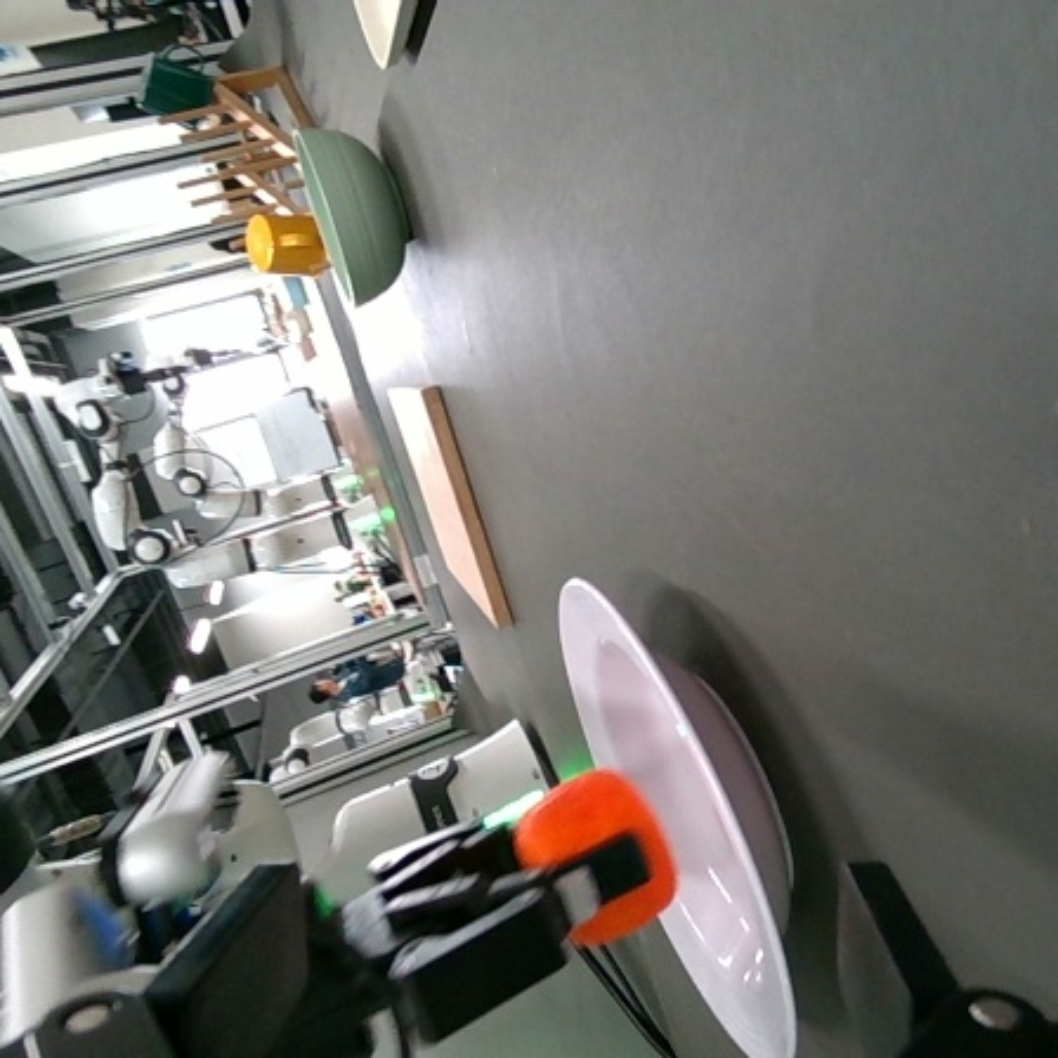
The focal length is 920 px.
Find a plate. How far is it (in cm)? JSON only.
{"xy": [719, 922], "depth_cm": 42.0}
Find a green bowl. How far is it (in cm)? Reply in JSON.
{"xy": [353, 190], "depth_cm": 65.3}
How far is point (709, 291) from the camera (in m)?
0.264
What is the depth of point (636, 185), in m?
0.287
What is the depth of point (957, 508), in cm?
19.1
